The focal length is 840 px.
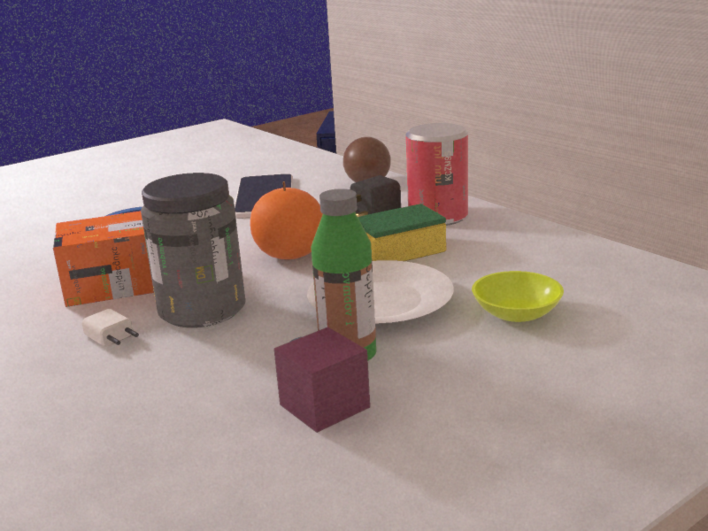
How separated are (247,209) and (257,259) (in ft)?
0.50

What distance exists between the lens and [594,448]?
23.46 inches

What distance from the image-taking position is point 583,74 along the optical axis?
1230 mm

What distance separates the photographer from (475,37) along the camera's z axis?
4.523 feet

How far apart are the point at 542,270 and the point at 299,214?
0.862 feet

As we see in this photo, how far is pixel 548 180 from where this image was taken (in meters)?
1.34

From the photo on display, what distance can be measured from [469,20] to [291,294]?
28.40 inches

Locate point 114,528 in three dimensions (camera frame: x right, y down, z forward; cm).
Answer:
(-15.5, 17.1, 54.5)

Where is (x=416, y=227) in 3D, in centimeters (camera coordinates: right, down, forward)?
(6.7, -4.1, 90.9)

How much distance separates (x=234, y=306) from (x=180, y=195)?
12.2 cm

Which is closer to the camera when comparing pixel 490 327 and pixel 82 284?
pixel 490 327

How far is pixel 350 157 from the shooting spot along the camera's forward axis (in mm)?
1140

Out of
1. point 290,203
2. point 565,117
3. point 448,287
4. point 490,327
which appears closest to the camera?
point 490,327

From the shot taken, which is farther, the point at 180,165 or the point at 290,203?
the point at 180,165

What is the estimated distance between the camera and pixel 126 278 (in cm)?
86.6

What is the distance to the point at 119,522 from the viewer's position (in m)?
0.55

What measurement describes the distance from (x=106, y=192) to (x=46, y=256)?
0.772 feet

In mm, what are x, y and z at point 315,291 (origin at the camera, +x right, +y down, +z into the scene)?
(-33, 22, 711)

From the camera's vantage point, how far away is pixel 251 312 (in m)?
0.82

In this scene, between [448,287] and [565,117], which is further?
[565,117]

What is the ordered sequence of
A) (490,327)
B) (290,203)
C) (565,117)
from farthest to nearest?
(565,117) → (290,203) → (490,327)

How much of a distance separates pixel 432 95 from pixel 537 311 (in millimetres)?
827

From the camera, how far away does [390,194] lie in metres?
1.03
